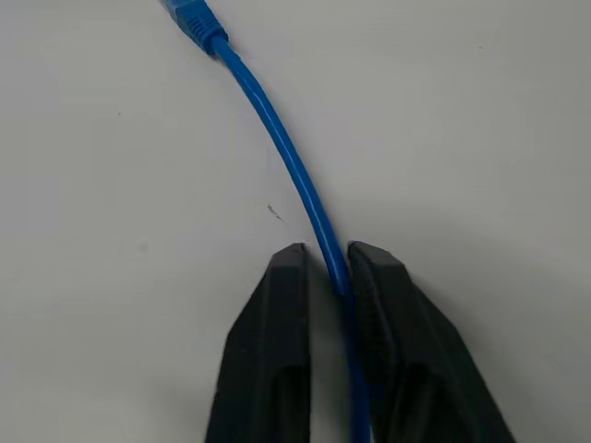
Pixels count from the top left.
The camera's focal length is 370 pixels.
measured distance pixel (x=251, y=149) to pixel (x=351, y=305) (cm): 5.6
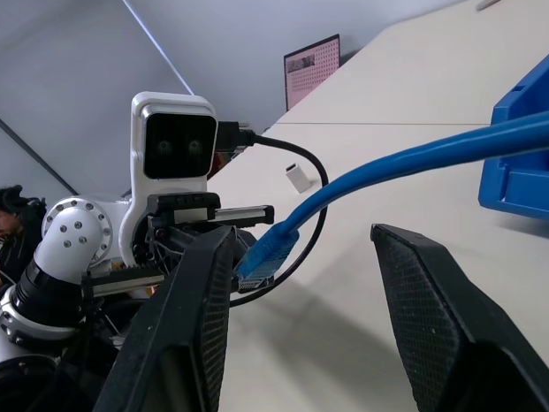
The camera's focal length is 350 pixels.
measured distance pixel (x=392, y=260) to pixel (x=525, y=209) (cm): 16.3
